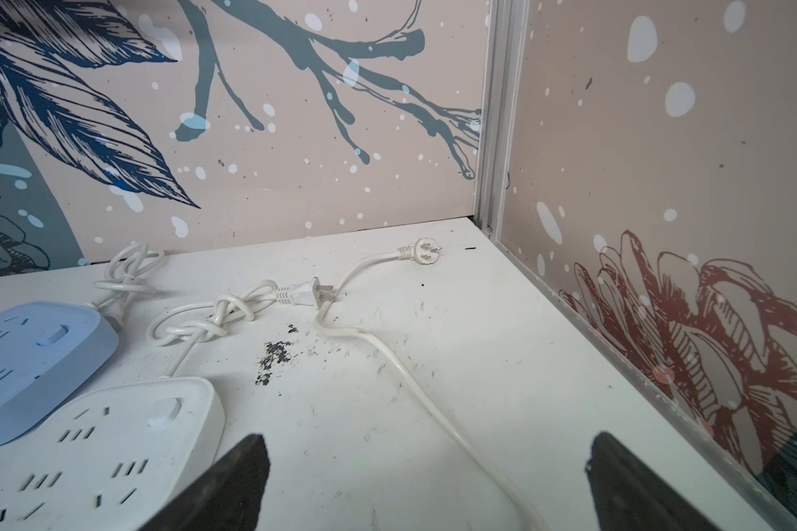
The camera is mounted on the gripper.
| the blue square socket at column 44, row 344 axial distance ahead of gripper | 13.0 cm |
| side offset from the jaws to the blue square socket at column 44, row 344 | Left by 28.1 cm |
